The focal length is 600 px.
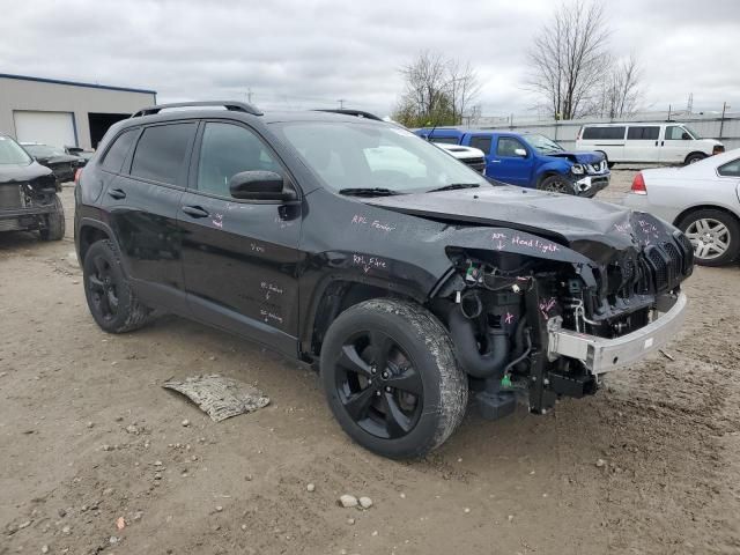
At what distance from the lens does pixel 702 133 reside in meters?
30.7

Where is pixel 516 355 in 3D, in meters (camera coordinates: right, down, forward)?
(0.67, 0.36, 2.76)

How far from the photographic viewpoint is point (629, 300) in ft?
9.78

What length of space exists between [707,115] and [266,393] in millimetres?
34334

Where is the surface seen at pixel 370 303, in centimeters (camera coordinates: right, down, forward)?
(0, 13, 303)

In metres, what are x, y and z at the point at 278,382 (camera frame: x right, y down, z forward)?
(-0.63, 0.71, 4.10)

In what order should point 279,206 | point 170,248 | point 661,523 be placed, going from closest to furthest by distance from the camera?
point 661,523
point 279,206
point 170,248

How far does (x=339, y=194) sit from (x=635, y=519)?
2.10 meters

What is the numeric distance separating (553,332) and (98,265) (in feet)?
12.6

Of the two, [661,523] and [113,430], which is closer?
[661,523]

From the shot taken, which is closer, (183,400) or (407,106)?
(183,400)

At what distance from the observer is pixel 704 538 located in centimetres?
252

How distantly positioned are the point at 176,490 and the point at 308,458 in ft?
2.18

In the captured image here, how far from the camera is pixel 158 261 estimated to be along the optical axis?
425 cm

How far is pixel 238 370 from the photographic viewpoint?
4.31m

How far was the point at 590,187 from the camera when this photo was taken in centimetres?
1335

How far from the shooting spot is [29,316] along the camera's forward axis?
5777mm

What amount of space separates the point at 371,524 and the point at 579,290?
1378 mm

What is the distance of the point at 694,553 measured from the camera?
243 centimetres

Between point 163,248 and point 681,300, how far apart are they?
10.8 ft

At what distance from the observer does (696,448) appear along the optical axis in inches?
127

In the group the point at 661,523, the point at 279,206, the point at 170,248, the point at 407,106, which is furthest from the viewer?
the point at 407,106

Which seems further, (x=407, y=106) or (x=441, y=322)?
(x=407, y=106)
